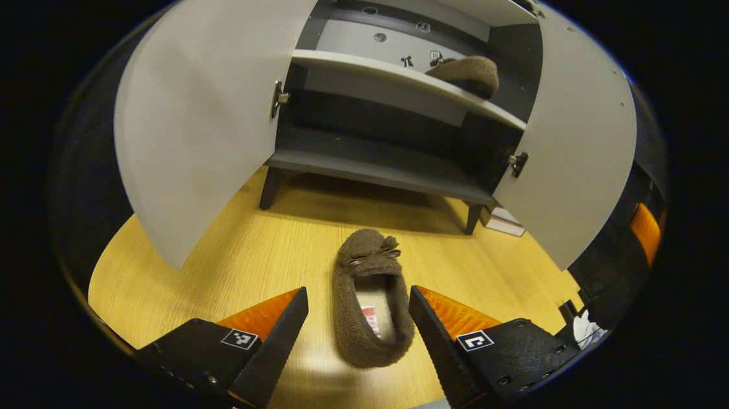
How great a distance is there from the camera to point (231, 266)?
0.776ft

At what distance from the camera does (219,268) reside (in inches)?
8.86

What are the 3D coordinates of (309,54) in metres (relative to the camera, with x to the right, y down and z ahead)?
(-0.080, -0.244, 0.213)

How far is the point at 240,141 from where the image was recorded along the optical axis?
7.35 inches

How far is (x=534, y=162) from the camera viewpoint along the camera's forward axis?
280 mm

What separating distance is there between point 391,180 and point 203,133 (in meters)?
0.291

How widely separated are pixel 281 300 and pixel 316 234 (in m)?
0.229

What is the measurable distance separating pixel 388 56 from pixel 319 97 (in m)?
0.236

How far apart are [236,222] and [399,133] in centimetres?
49.6

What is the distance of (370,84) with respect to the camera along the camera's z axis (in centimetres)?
46.5

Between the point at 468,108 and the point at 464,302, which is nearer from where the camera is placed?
the point at 464,302

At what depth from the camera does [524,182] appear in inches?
12.07

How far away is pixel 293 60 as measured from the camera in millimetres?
228

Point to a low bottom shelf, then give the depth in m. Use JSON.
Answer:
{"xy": [380, 167], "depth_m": 0.382}

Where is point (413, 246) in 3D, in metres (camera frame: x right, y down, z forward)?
(0.093, 0.091, 0.380)

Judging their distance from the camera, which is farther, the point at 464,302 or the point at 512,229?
the point at 512,229

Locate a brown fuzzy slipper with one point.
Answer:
(370, 297)

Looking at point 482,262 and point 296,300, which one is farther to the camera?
point 482,262

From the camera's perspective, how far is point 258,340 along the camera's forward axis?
65mm
